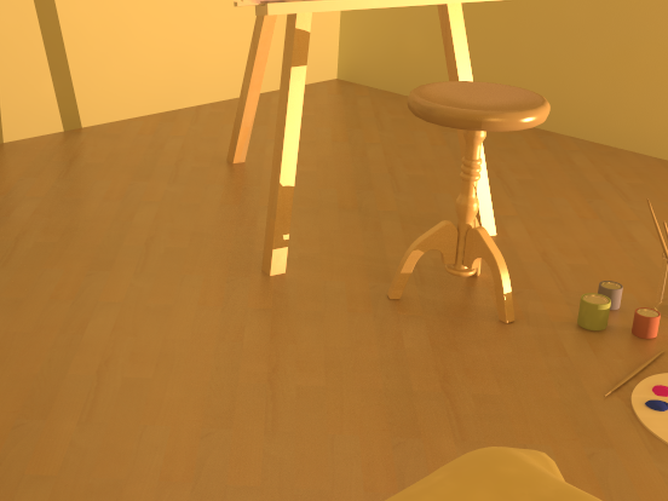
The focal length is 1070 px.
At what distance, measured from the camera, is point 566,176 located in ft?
13.1

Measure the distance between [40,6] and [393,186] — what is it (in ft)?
4.96

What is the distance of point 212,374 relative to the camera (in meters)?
2.43

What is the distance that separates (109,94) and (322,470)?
2.64 meters

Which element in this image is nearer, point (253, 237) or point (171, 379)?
point (171, 379)

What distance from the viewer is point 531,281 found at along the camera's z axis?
10.0 feet

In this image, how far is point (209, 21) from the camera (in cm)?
462

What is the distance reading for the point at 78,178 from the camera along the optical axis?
368 centimetres

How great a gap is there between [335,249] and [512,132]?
5.23 ft

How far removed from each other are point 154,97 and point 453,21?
1757 millimetres

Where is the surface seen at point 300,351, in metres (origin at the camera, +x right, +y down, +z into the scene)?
(-0.08, 0.24, 2.57)

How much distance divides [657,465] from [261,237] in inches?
56.1

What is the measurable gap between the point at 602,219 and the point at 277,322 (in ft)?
4.43

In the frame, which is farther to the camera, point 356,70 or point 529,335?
point 356,70

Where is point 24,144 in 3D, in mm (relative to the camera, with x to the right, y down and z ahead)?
(-1187, -407, 4032)

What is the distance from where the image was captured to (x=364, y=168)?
3.95 metres

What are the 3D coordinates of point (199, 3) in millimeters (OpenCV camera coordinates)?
(-576, -1059, 4546)

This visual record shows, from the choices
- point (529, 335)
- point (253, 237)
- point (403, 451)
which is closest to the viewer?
point (403, 451)

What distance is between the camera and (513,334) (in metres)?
2.73

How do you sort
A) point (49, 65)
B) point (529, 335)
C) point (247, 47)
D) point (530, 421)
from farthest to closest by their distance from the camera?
point (247, 47) > point (49, 65) > point (529, 335) > point (530, 421)

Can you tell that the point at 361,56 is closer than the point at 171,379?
No

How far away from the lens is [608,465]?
2.20 meters

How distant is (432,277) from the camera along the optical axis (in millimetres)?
3036
